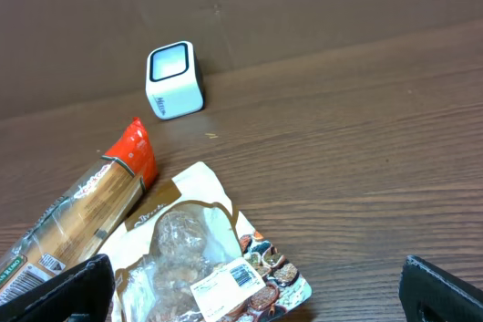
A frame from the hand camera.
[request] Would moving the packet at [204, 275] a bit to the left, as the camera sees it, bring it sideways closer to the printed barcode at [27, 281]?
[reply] Yes
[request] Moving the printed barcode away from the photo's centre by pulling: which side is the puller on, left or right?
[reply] Left
